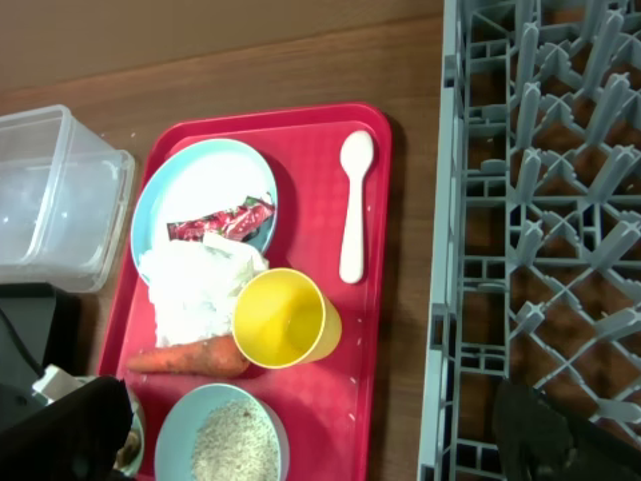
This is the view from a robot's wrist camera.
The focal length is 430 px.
If the carrot were moved across to the opposite side of the gripper, which way would it go in the image, left or right? Answer: right
Should an alarm that triggers when the carrot is left of the gripper in the camera view stay silent? Answer: no
